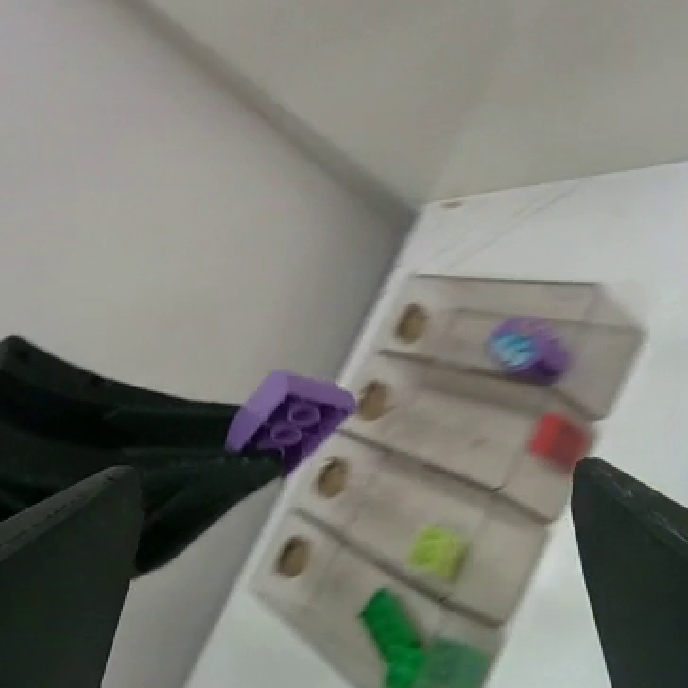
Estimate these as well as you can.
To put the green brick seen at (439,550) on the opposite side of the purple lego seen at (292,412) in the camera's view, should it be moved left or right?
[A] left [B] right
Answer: A
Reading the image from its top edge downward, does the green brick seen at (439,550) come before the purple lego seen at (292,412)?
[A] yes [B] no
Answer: B
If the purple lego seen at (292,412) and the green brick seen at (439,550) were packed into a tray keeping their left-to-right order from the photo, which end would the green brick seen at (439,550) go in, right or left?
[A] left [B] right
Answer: B
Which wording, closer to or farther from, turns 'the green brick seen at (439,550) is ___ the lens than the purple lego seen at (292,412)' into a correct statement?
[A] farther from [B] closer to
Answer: A
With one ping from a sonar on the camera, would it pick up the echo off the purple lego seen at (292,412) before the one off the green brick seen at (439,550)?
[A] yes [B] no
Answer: A
